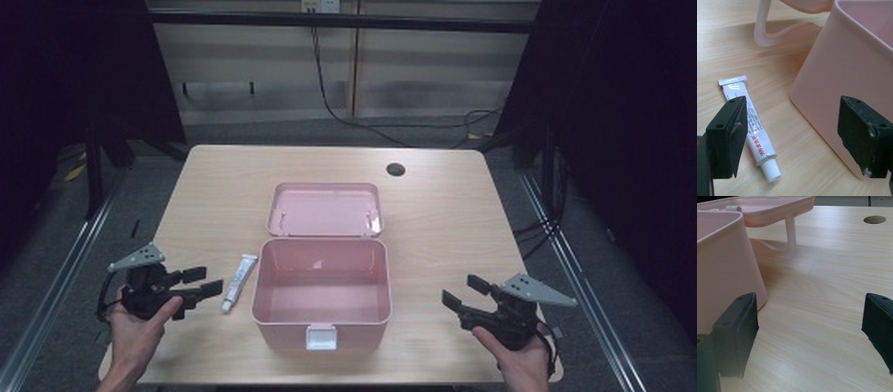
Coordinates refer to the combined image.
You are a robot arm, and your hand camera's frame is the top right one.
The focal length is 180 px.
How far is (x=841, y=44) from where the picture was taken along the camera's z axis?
0.161 m

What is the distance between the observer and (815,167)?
0.198 m

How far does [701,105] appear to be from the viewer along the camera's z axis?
0.603 ft

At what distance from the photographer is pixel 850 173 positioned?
8.34 inches

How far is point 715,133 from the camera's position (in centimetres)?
6.6

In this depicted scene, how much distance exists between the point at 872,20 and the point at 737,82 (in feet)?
0.727

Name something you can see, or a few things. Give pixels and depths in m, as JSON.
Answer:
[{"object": "box wall", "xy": [864, 77], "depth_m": 0.158}, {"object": "tube", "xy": [752, 129], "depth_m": 0.175}]

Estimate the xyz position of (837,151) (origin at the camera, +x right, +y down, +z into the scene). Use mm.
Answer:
(48, 62, 212)

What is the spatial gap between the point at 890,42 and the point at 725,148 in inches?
13.14

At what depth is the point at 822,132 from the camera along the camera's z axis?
0.711ft

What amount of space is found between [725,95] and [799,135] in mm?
100

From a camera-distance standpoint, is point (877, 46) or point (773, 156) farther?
point (773, 156)

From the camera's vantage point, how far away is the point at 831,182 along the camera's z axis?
0.196 meters

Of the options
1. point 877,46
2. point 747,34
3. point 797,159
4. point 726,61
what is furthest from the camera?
point 747,34

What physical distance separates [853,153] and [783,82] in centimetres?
18.0

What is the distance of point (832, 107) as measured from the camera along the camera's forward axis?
0.193 meters

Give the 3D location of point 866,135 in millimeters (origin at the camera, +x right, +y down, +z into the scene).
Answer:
(30, 16, 78)

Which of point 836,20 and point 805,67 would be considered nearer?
point 836,20
